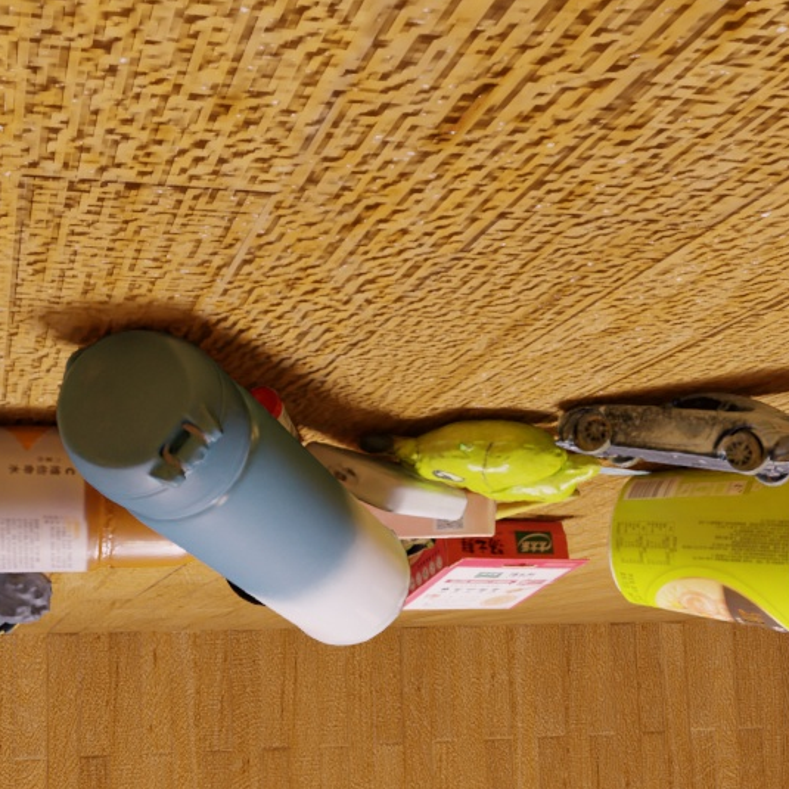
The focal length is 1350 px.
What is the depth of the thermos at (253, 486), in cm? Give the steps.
Opposite edges: (66, 362), (400, 611)
True span across the view ≈ 16.8 cm
Span in pixels = √((400 - 66)² + (611 - 362)²) = 417 px
Distance = focal length · true span / span in pixels = 1350 · 16.8 / 417 = 54.4 cm
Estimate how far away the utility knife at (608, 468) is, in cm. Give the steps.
Opposite edges: (359, 443), (646, 472)
True span across the view ≈ 15.4 cm
Span in pixels = √((646 - 359)² + (472 - 443)²) = 288 px
Distance = focal length · true span / span in pixels = 1350 · 15.4 / 288 = 72.2 cm
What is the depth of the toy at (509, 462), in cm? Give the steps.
Opposite edges: (395, 458), (600, 463)
True span across the view ≈ 10.0 cm
Span in pixels = √((600 - 395)² + (463 - 458)²) = 205 px
Distance = focal length · true span / span in pixels = 1350 · 10.0 / 205 = 65.9 cm
